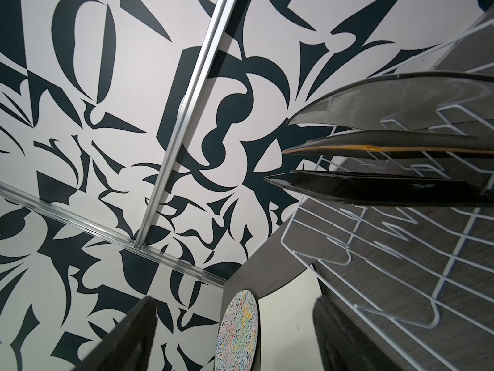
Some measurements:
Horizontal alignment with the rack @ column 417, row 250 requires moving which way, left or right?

Right, as far as I can tell.

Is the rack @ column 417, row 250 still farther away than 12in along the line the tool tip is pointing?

no

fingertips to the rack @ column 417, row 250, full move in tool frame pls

Move 10.2in right, 4.7in down and 6.3in forward.

